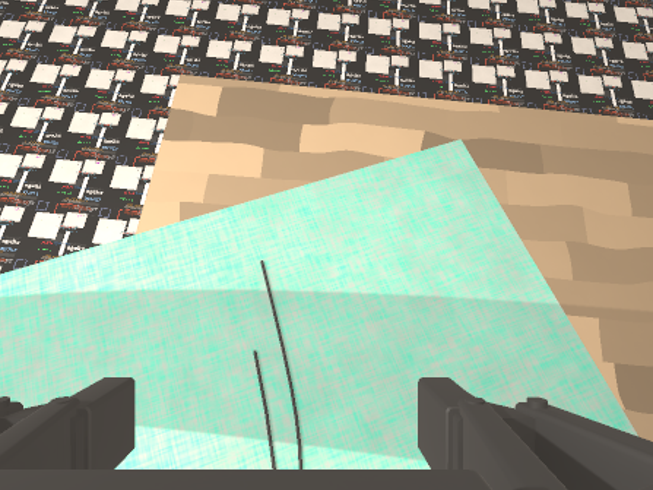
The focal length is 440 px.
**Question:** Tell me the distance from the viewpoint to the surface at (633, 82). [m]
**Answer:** 1.580 m

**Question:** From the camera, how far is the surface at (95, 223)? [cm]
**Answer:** 122.2 cm

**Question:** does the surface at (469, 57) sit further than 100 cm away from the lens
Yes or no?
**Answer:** Yes

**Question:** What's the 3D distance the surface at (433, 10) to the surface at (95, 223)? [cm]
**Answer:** 138.1 cm

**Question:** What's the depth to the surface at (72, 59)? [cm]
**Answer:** 147.4 cm

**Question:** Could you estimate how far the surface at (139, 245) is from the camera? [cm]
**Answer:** 46.1 cm

